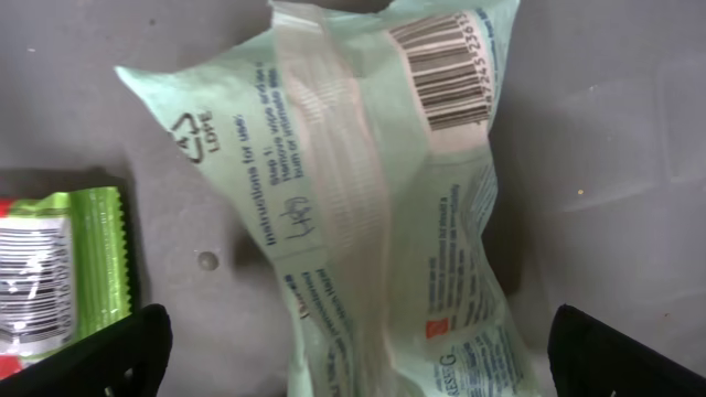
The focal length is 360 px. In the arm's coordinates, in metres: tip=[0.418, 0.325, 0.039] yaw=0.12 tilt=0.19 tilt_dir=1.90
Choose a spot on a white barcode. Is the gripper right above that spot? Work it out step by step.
White barcode: at (38, 314)
Going straight down, the gripper lands at: (354, 290)
Offset right in the picture: about -0.087 m
Offset up in the picture: about -0.001 m
Picture right, in the arm's axes = (cos(yaw), sin(yaw)) = (cos(0.12), sin(0.12)) = (0.993, 0.120)
Picture up, in the arm's axes = (-sin(yaw), cos(yaw)) = (-0.120, 0.993)
Move = offset right * picture right + offset up * picture up = -0.087 * (0.993, 0.120) + (-0.001) * (-0.120, 0.993) = (-0.086, -0.011) m
Goal = tip + move = (0.418, 0.325) + (-0.086, -0.011) = (0.332, 0.314) m
Distance to move = sqrt((-0.086)^2 + (-0.011)^2) = 0.087 m
Lined up (within 0.02 m)? 0.087 >= 0.02, so no
